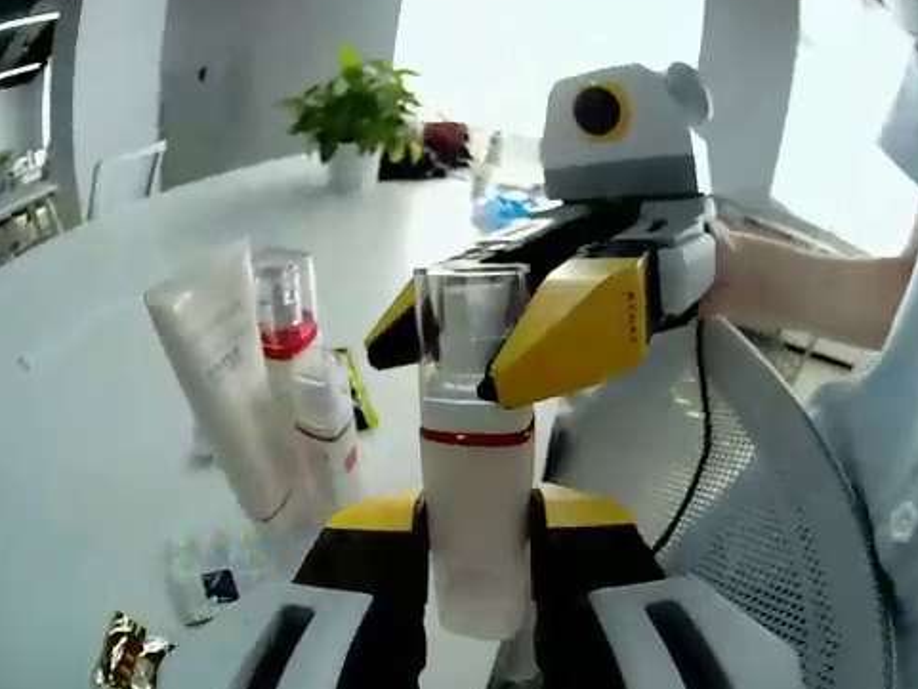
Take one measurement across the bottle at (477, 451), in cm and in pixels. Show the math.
Actual size ≈ 2.6 cm
Edge pixels: (422, 454), (533, 450)
Size in the image = √((533 - 422)² + (454 - 450)²) = 111 px
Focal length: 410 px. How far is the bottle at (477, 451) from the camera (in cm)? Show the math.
Distance from the camera = focal length × actual size / size in the image = 410 × 2.6 / 111 = 9.6 cm
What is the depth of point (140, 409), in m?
0.277
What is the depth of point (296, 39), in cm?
195.4
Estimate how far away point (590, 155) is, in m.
0.164
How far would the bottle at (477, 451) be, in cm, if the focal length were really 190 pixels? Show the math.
Distance from the camera = focal length × actual size / size in the image = 190 × 2.6 / 111 = 4.5 cm
